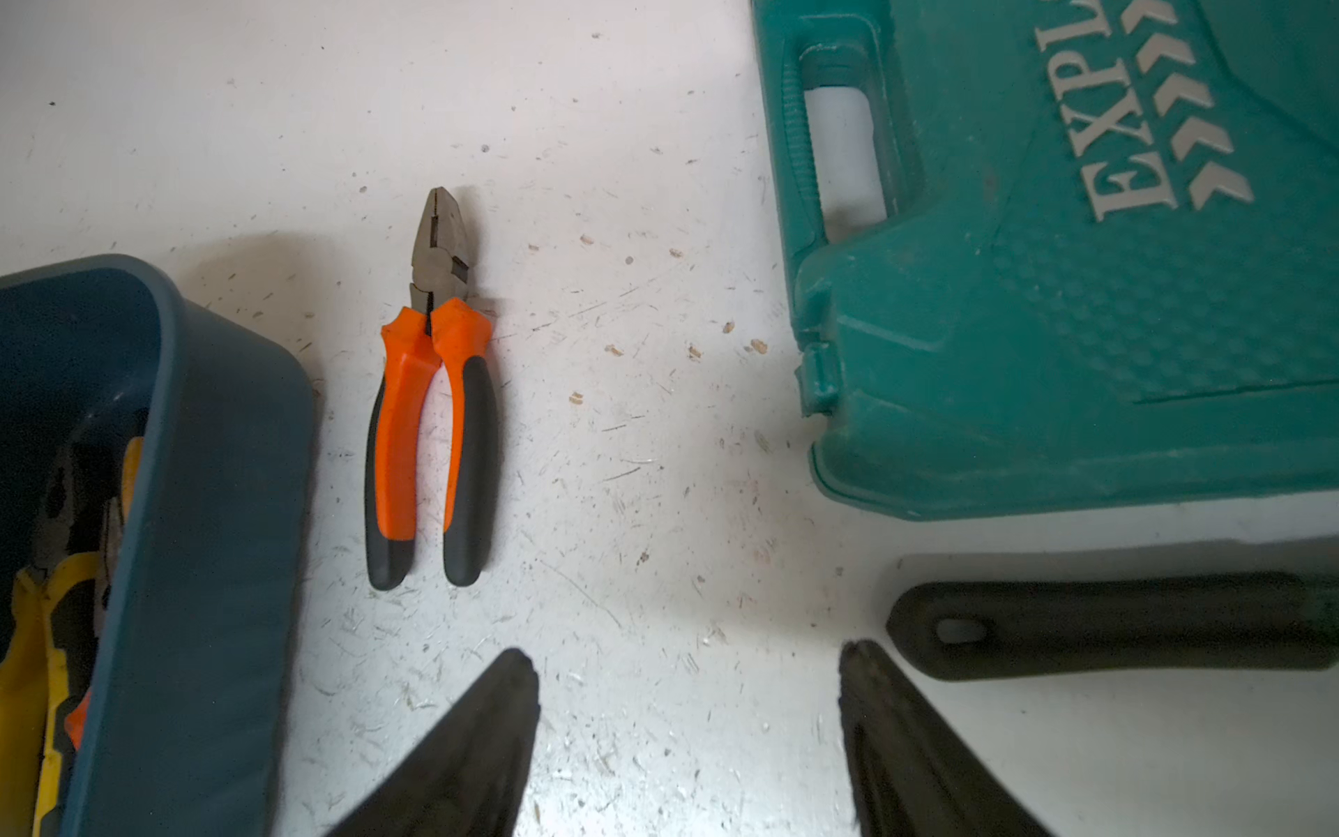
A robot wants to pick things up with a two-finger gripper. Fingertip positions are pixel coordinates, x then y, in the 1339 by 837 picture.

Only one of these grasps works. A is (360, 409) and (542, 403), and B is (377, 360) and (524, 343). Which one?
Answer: B

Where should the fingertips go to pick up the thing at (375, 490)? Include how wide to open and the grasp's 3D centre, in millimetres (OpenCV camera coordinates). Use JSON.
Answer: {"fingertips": [[379, 372], [521, 355]], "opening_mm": 71, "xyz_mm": [-102, -20, 208]}

